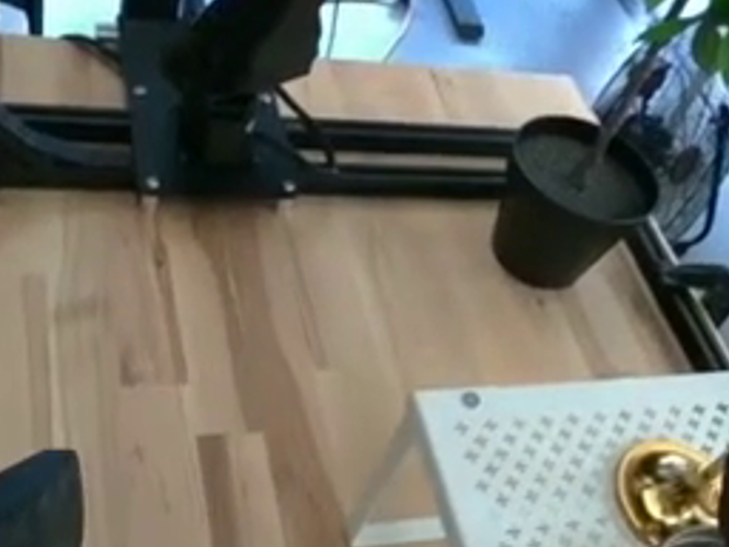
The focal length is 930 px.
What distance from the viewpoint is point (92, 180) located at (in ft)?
2.320

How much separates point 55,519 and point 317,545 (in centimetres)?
48.9

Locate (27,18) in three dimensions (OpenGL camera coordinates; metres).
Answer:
(-0.621, 0.467, -1.699)

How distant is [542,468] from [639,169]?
384 mm

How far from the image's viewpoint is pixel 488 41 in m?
2.698

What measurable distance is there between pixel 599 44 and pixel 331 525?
2.530m

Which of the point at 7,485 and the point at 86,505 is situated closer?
the point at 7,485

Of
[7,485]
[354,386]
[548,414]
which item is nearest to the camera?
[7,485]

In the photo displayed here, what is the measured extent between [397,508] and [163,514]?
150 mm

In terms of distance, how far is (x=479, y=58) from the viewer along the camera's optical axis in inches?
102.94

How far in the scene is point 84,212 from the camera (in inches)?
27.34

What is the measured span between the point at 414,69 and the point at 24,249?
44.7cm

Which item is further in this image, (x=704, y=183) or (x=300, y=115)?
(x=704, y=183)

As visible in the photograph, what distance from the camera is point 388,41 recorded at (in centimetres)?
259.2

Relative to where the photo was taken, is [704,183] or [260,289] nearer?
[260,289]

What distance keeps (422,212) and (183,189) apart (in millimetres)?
207

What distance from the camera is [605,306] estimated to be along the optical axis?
78.0cm

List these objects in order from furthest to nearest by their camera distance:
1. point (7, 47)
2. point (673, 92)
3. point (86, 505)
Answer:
point (673, 92) > point (7, 47) > point (86, 505)

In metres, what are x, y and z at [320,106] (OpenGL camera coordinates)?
(-0.041, 0.151, -0.854)

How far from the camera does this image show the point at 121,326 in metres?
0.634

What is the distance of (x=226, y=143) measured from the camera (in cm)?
72.5

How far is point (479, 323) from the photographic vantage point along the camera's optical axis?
2.393 feet

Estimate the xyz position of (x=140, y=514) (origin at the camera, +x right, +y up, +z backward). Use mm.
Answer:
(-135, -145, -545)
